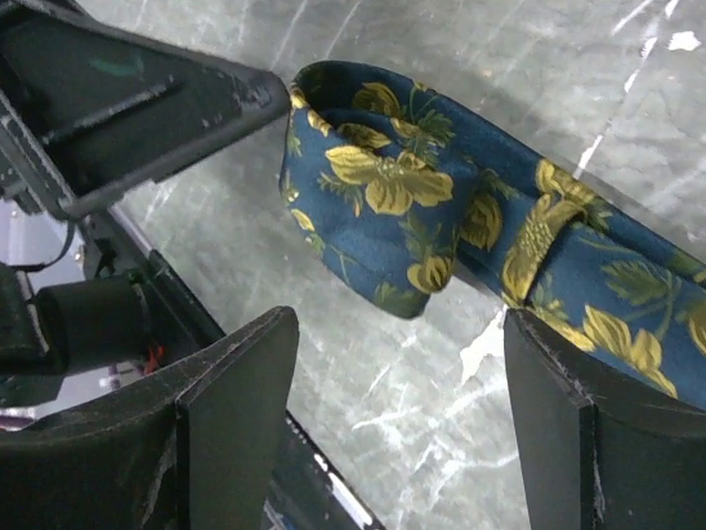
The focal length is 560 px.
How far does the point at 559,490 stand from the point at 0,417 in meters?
0.372

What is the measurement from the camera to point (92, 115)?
7.69 inches

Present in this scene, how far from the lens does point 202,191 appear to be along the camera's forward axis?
0.370 m

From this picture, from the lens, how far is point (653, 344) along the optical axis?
165 mm

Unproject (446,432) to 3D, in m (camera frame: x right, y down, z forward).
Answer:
(0.042, 0.075, 0.249)

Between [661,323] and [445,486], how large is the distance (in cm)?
13.5

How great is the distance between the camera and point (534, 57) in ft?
0.636

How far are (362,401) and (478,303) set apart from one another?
9.3 cm

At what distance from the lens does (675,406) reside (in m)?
0.075

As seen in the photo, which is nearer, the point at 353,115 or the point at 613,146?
the point at 613,146

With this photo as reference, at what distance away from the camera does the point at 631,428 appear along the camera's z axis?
0.204 feet

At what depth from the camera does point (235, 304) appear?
0.360 meters

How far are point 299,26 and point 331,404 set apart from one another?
196 mm

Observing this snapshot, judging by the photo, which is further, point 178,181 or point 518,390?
point 178,181

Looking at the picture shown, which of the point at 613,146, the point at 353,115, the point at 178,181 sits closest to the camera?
the point at 613,146

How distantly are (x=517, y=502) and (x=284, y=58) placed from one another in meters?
0.240

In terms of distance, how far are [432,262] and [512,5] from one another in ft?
0.328

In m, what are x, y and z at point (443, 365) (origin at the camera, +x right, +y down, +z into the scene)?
(0.040, 0.044, 0.245)

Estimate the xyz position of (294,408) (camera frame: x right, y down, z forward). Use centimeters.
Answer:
(-3.3, 8.2, 33.0)

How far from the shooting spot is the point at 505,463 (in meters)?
0.228

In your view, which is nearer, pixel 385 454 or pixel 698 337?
pixel 698 337

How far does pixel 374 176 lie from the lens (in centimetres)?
18.0

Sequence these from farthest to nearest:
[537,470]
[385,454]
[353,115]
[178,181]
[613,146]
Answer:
1. [178,181]
2. [385,454]
3. [353,115]
4. [613,146]
5. [537,470]
